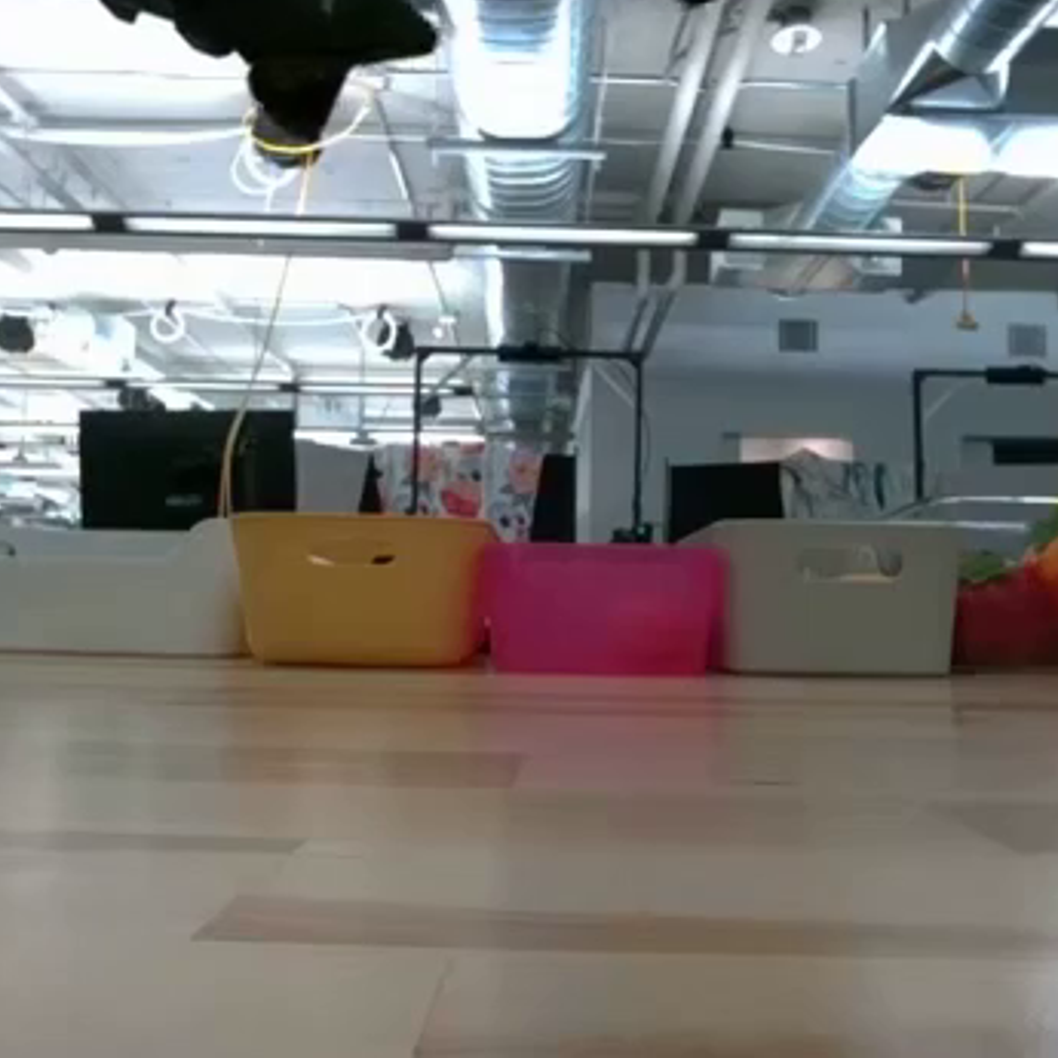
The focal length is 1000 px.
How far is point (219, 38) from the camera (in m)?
0.422
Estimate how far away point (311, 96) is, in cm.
48.7
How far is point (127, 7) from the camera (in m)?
0.423
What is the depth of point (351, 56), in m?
0.401
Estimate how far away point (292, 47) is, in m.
0.402
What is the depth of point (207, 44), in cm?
41.8
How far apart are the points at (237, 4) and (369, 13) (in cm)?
4.8
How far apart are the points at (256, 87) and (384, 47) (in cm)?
9.4
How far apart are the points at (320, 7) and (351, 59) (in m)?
0.027
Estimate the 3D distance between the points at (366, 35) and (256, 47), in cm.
6.4
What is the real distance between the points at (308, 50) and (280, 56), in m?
0.013
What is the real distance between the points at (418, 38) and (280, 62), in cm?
6.4
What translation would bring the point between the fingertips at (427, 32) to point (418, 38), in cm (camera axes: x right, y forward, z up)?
-0.3, -0.4, -0.4
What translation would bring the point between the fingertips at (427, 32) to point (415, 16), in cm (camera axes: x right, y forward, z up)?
-0.4, -0.5, 0.3
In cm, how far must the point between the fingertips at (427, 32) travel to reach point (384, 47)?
1.8
